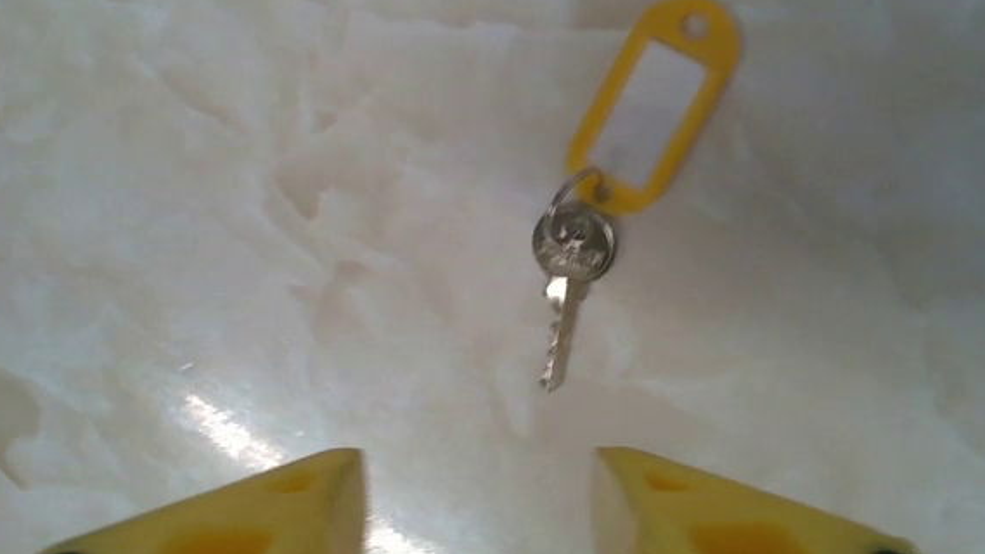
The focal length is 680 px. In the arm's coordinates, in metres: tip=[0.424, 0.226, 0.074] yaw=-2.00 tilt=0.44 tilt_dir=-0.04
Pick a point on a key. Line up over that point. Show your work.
Key: pixel (560, 295)
Spot straight below the gripper: (526, 367)
Offset right in the picture ~ 0.007 m
Offset up in the picture ~ 0.016 m
Picture right, in the arm's axes = (cos(yaw), sin(yaw)) = (cos(-2.00), sin(-2.00)) = (-0.416, -0.909)
Picture up, in the arm's axes = (-sin(yaw), cos(yaw)) = (0.909, -0.416)
Move = offset right * picture right + offset up * picture up = 0.007 * (-0.416, -0.909) + 0.016 * (0.909, -0.416) = (0.012, -0.013) m
New position = tip + move = (0.424, 0.226) + (0.012, -0.013) = (0.436, 0.213) m
Length of the move = sqrt(0.012**2 + (-0.013)**2) = 0.018 m
Lined up to begin with (within 0.02 m)? 0.018 < 0.02, so yes
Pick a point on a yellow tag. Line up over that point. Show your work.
Yellow tag: pixel (650, 109)
Spot straight below the gripper: (526, 367)
Offset right in the picture ~ 0.027 m
Offset up in the picture ~ 0.057 m
Picture right, in the arm's axes = (cos(yaw), sin(yaw)) = (cos(-2.00), sin(-2.00)) = (-0.416, -0.909)
Picture up, in the arm's axes = (-sin(yaw), cos(yaw)) = (0.909, -0.416)
Move = offset right * picture right + offset up * picture up = 0.027 * (-0.416, -0.909) + 0.057 * (0.909, -0.416) = (0.041, -0.048) m
New position = tip + move = (0.424, 0.226) + (0.041, -0.048) = (0.465, 0.178) m
Length of the move = sqrt(0.041**2 + (-0.048)**2) = 0.063 m
Lined up to begin with (within 0.02 m)? 0.063 >= 0.02, so no
